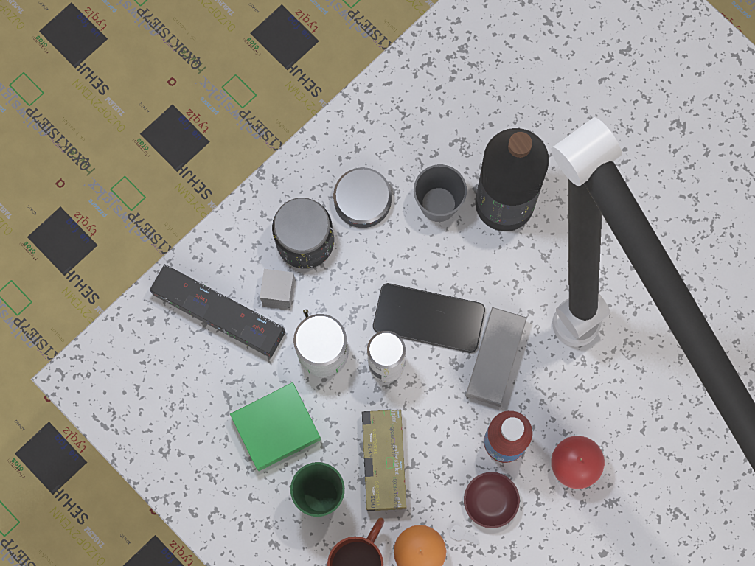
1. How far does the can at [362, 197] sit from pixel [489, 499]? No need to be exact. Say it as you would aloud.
forty-seven centimetres
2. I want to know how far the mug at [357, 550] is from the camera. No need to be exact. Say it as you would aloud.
two hundred thirty-seven centimetres
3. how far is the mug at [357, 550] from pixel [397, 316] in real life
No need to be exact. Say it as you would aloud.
thirty-four centimetres
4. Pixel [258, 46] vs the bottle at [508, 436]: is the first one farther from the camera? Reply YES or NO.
YES
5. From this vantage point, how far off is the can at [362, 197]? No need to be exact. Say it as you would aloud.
two hundred forty-four centimetres
